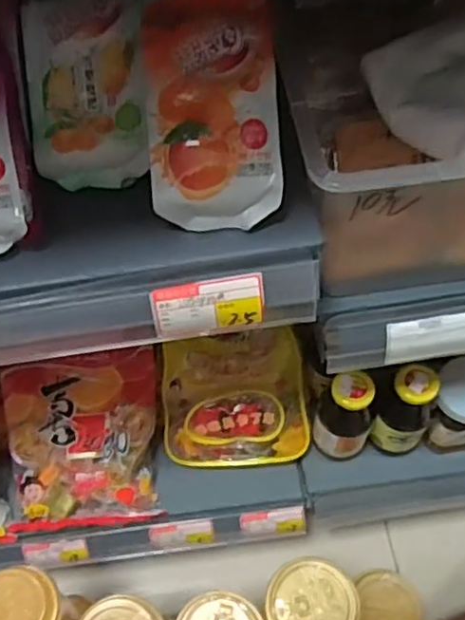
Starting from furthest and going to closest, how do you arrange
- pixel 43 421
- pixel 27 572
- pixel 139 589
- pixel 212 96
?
pixel 139 589 → pixel 43 421 → pixel 27 572 → pixel 212 96

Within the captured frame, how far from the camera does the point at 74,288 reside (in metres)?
0.44

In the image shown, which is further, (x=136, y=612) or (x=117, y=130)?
(x=136, y=612)

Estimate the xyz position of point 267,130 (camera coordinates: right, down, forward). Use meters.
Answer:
(0.021, -0.108, 0.408)

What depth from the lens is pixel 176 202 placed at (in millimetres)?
412

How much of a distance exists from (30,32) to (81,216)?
122 millimetres

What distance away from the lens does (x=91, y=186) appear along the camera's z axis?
1.471ft

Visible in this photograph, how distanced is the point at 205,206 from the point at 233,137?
45 millimetres

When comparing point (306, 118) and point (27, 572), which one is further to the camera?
point (27, 572)

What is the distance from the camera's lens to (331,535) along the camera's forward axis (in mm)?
856

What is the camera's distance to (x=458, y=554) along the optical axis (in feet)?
2.75

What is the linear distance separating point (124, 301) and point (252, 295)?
8.7 cm

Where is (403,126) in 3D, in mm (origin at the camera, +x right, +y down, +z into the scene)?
(106, -112, 419)

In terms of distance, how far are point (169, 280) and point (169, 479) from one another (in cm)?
39.9

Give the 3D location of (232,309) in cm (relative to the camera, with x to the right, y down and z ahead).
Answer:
(-0.1, 0.0, 42.9)

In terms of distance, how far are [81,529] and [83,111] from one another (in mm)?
476

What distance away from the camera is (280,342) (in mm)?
714

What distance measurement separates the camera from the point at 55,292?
0.44 meters

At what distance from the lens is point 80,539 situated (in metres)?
0.72

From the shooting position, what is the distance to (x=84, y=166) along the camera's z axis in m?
0.44

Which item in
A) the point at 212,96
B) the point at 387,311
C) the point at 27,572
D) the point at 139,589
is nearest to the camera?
the point at 212,96

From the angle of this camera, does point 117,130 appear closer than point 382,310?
Yes

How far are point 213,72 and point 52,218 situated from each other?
0.14m
